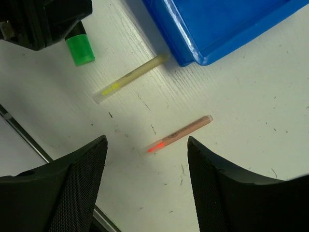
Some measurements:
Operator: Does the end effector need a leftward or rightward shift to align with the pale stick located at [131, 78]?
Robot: left
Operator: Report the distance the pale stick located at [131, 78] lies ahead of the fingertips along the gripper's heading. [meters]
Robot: ~0.122 metres
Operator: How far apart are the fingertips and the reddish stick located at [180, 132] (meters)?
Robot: ~0.142 metres
